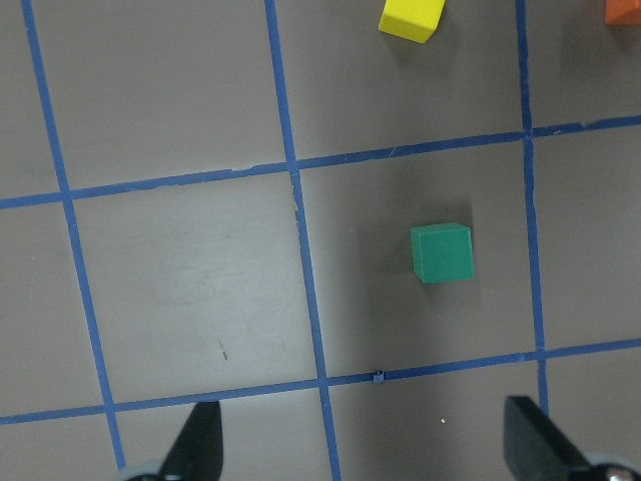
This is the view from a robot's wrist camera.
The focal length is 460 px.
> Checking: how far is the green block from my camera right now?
The camera sees the green block at a depth of 43.9 centimetres.
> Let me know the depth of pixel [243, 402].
The camera is separated from pixel [243, 402] by 51.7 centimetres.
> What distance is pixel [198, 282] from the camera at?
Pixel [198, 282] has a depth from the camera of 49.7 centimetres.
